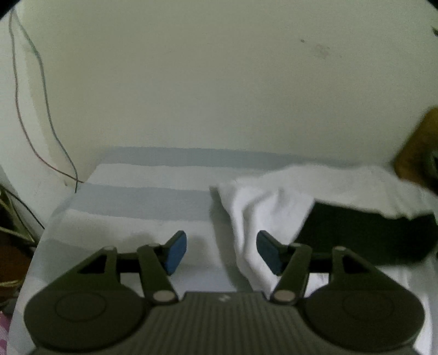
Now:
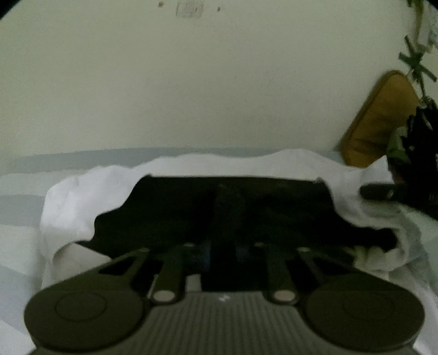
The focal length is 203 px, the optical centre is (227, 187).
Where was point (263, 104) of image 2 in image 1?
[354, 131]
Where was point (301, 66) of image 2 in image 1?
[381, 106]
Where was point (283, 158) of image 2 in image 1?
[369, 174]
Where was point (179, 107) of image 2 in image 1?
[300, 128]
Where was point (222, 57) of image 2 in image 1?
[337, 96]
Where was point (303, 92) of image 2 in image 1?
[379, 124]
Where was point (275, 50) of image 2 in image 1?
[368, 94]
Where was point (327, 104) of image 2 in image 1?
[391, 132]
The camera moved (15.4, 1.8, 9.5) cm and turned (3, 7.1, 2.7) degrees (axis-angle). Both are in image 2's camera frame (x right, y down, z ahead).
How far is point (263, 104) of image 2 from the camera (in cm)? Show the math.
Match in image 1: (354, 131)
Lens distortion: too large to triangulate
Estimated depth ≈ 28.1 cm
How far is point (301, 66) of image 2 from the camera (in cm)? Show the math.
Match in image 1: (381, 106)
Lens distortion: too large to triangulate
Estimated depth ≈ 24.2 cm
